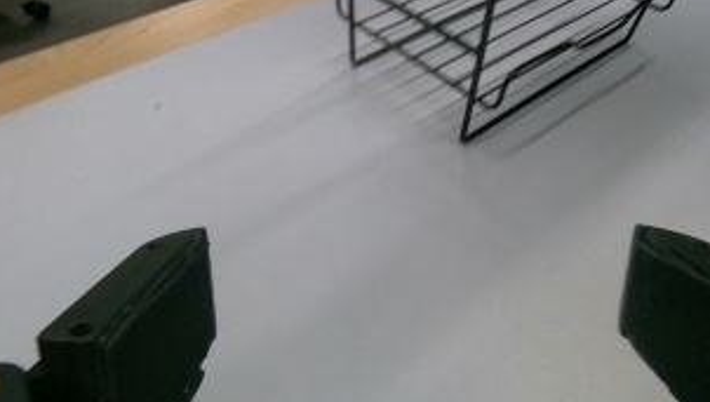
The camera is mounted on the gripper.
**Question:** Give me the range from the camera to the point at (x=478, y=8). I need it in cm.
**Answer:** About 42.6 centimetres

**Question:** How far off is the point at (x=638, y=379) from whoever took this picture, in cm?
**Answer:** About 21.7 centimetres

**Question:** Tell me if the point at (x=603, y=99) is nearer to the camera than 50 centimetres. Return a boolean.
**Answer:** True

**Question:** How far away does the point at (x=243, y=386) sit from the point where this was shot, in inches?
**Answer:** About 8.4 inches

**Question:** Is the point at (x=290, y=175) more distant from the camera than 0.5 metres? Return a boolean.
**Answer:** False

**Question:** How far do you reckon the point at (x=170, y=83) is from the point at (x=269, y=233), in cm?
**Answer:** About 15.1 centimetres

